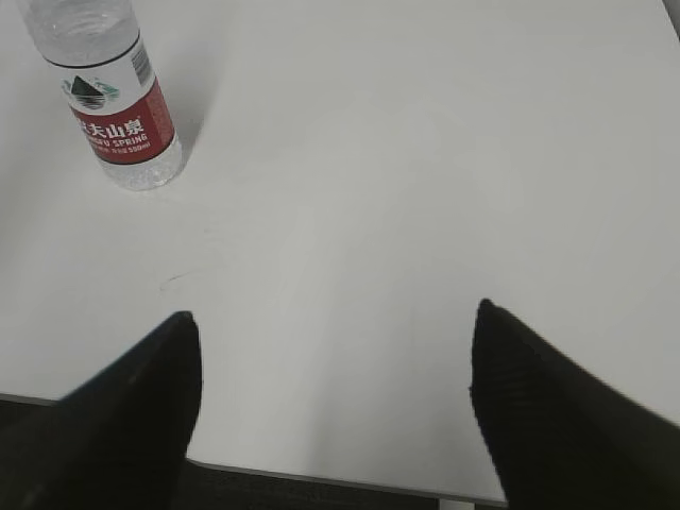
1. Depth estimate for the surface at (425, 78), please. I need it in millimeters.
Depth: 513 millimetres.
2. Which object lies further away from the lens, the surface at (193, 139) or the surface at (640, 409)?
It's the surface at (193, 139).
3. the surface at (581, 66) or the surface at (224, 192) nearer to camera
The closer one is the surface at (224, 192).
